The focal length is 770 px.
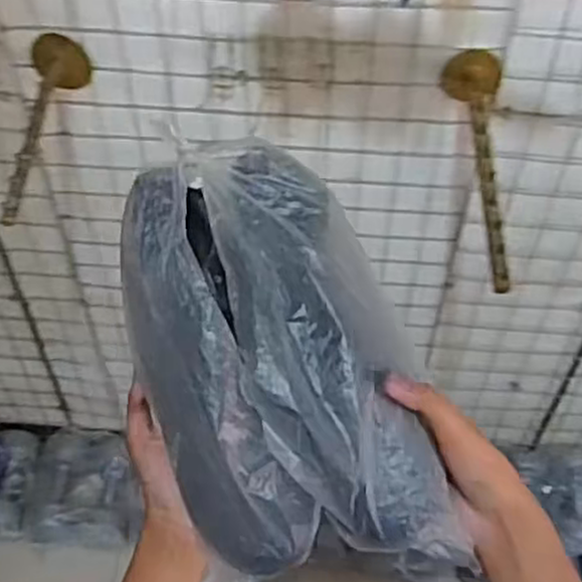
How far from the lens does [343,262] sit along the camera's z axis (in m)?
0.50

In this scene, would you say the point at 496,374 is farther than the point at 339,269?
Yes

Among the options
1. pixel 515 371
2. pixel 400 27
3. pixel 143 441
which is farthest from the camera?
pixel 515 371

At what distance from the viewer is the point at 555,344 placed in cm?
129.8

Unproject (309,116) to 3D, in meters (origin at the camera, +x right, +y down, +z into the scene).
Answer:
(0.023, -0.219, 0.990)

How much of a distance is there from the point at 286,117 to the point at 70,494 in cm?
102.1

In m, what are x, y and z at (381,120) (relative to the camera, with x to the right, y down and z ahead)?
(0.115, -0.215, 0.999)

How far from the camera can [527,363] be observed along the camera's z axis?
135.3 centimetres

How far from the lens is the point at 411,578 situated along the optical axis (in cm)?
148.5

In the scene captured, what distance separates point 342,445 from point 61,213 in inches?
33.15

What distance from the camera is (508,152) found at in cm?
101.1

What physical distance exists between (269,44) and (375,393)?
0.60 m

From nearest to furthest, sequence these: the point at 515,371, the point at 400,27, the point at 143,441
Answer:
the point at 143,441 → the point at 400,27 → the point at 515,371

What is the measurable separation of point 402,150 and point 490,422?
673 millimetres

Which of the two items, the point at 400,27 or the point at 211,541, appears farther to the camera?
the point at 400,27

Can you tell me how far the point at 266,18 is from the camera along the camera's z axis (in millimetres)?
912

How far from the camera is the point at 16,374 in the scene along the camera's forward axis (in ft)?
5.06

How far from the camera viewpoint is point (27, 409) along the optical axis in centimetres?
162.4

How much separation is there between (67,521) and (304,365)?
3.942 feet

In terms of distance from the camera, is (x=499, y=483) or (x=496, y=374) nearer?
(x=499, y=483)

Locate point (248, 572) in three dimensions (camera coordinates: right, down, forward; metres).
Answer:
(-0.026, 0.175, 0.467)

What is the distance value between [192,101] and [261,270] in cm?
57.1

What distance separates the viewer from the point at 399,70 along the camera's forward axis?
0.94 m
